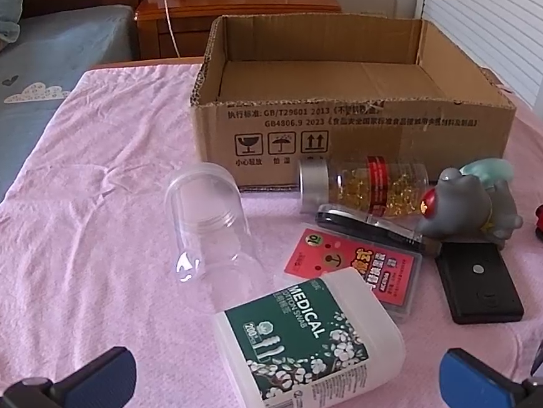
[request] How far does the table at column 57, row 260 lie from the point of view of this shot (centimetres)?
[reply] 30.5
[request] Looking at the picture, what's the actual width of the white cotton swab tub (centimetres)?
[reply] 8.3
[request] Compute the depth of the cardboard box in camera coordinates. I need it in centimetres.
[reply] 32.5
